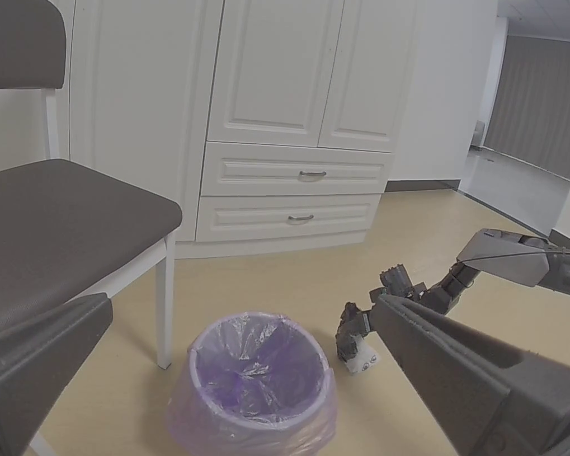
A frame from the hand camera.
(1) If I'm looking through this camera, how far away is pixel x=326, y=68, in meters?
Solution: 0.855m
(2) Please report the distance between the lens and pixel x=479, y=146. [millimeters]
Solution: 5219mm
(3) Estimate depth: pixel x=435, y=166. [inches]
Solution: 89.2in
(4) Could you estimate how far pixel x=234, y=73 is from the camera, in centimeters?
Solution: 73.8cm
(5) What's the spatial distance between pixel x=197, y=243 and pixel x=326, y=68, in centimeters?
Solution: 74.7cm
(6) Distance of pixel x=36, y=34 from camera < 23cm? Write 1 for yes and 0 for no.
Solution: 0
